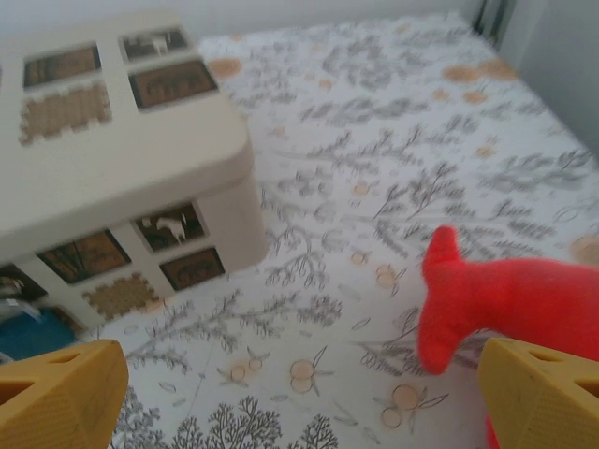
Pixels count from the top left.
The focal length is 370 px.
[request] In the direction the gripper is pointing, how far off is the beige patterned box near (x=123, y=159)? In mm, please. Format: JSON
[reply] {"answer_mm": 77}
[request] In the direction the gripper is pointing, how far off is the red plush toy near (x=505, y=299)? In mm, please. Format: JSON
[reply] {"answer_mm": 47}
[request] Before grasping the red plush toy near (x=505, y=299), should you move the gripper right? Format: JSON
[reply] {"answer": true}
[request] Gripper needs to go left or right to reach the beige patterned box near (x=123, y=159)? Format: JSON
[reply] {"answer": "left"}
